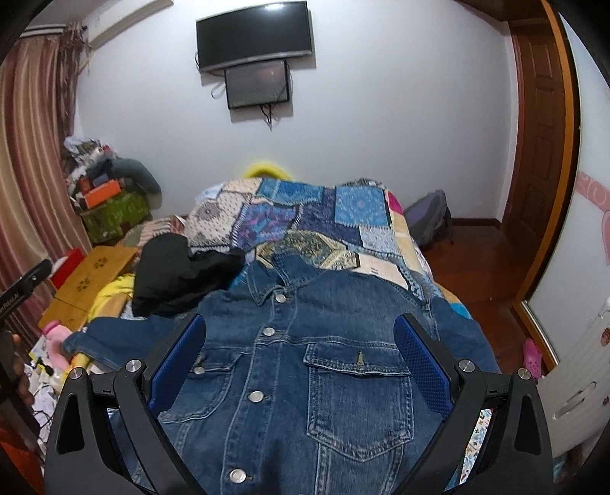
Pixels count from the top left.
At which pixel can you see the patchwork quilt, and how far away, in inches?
column 305, row 217, 29.4 in
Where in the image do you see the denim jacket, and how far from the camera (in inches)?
column 305, row 366, 9.9 in
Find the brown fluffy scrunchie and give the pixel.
I'd need a view that shows the brown fluffy scrunchie, and this one doesn't.
